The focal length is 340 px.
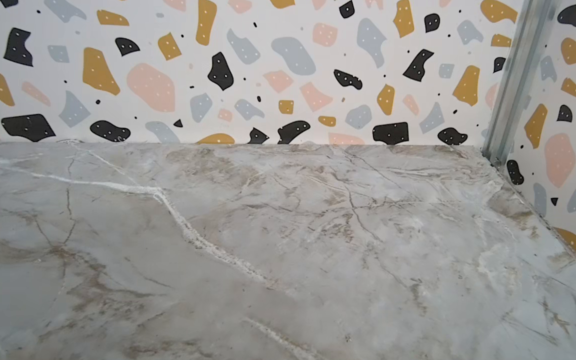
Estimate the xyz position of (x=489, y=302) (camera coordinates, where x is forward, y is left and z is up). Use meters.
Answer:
(0.235, -0.159, -0.091)

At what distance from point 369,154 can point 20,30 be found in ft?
1.444

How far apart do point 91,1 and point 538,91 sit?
0.569 metres

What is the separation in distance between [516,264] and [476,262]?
0.119ft

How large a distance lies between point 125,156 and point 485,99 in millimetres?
498

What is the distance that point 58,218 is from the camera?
361mm

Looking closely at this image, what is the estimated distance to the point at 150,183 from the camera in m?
0.409

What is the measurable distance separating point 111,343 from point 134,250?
8.7 centimetres

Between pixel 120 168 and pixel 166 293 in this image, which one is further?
pixel 120 168

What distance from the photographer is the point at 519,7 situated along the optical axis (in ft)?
1.351

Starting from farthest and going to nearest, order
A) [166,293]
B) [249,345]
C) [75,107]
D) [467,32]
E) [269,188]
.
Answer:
1. [75,107]
2. [467,32]
3. [269,188]
4. [166,293]
5. [249,345]

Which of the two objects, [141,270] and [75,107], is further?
[75,107]

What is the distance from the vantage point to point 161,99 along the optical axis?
510mm

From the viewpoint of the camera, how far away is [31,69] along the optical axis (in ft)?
1.656

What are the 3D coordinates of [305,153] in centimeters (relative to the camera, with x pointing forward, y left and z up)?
(45.9, -2.7, 3.2)

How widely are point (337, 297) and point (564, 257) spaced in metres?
0.222

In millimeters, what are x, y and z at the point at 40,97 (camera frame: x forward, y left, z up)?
(520, 312, 97)

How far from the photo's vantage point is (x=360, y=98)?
1.591 feet

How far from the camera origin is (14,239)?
33.7cm

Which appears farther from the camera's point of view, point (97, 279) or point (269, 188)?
point (269, 188)

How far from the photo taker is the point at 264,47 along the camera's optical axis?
46.6 cm

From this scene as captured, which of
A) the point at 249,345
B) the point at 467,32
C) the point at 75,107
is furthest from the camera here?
the point at 75,107

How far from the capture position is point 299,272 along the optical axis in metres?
0.277
